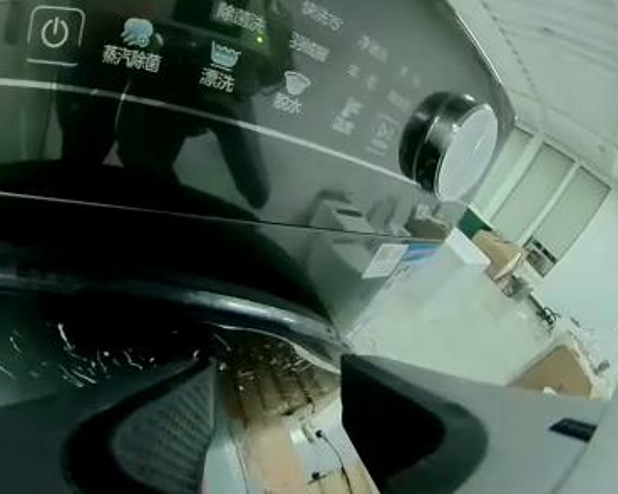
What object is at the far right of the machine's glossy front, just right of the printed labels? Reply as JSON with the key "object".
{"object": "control knob"}
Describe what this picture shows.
A gripper with two black finger tips is held close to the glossy dark front of a washing machine with Chinese labels and a round knob, in a pale room with cardboard boxes in the background.
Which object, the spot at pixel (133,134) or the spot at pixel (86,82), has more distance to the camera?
the spot at pixel (133,134)
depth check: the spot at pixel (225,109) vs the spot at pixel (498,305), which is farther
the spot at pixel (498,305)
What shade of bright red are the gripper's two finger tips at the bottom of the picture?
They're black, not red.
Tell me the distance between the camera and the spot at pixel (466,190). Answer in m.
roughly 0.168 meters
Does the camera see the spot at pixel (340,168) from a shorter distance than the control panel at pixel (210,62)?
no
